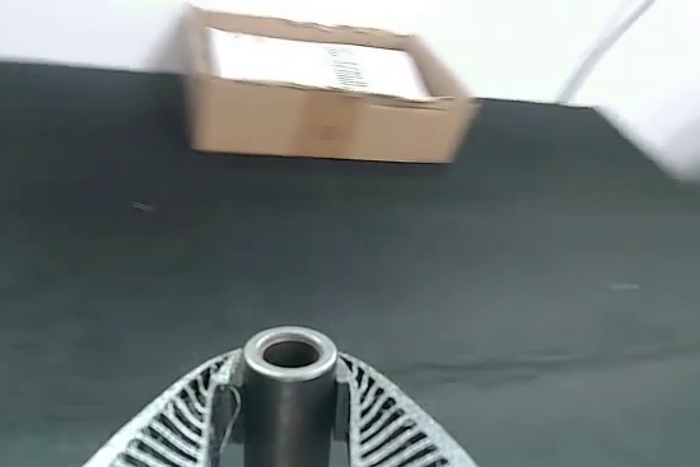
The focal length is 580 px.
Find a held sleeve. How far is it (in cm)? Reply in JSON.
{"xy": [289, 421], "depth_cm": 11.9}
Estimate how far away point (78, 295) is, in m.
0.335
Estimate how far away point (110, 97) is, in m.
0.517
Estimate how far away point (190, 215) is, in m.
0.413
